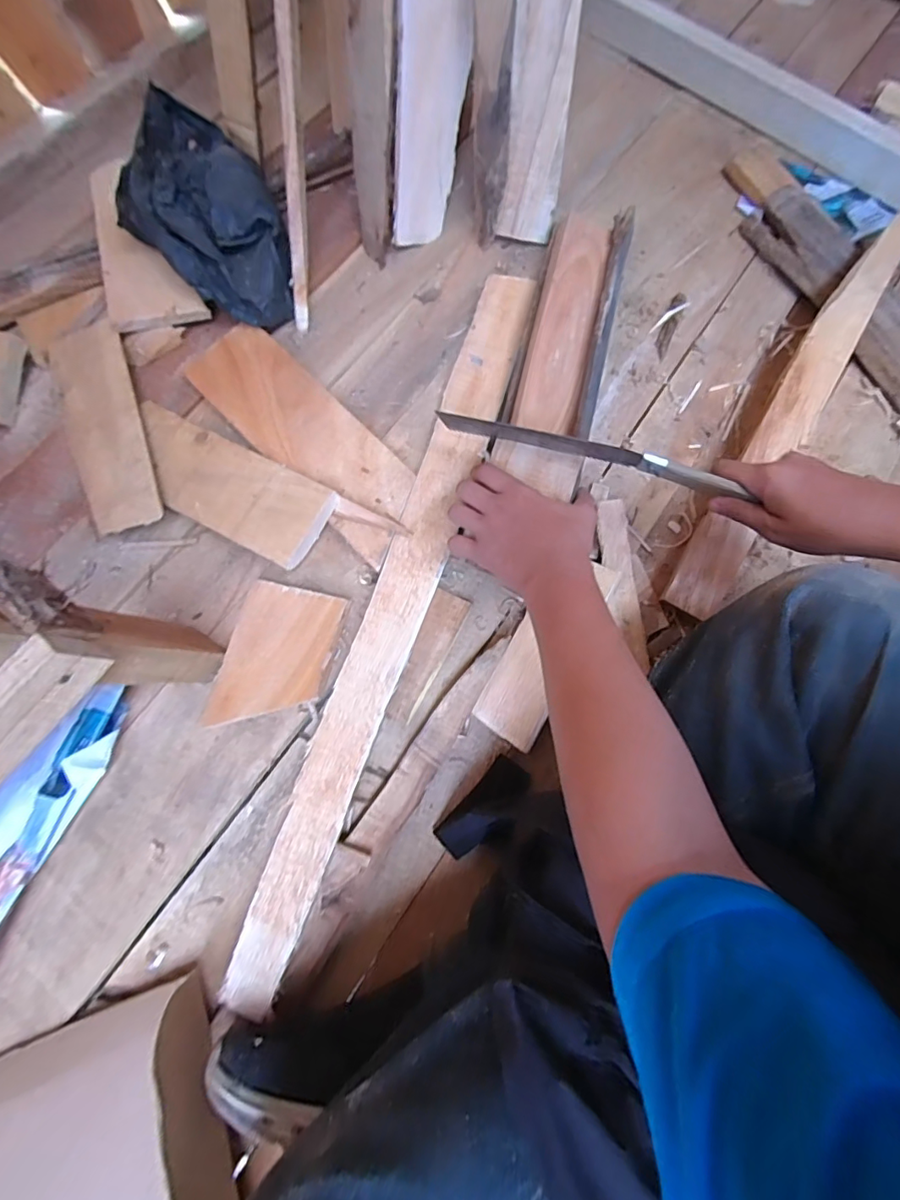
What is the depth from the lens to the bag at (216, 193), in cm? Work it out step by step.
Edge pixels: (122, 165), (293, 319)
Real size parallel to the image plane ≈ 24.8 cm
Size in the image = √((293 - 122)² + (319 - 165)²) = 230 px
Focal length ≈ 510 px
Distance = focal length × real size / size in the image = 510 × 24.8 / 230 = 55.0 cm
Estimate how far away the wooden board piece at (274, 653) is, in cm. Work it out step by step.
Edge pixels: (265, 580), (215, 726)
Real size parallel to the image plane ≈ 14.0 cm
Size in the image = √((265 - 215)² + (726 - 580)²) = 154 px
Distance = focal length × real size / size in the image = 510 × 14.0 / 154 = 46.4 cm
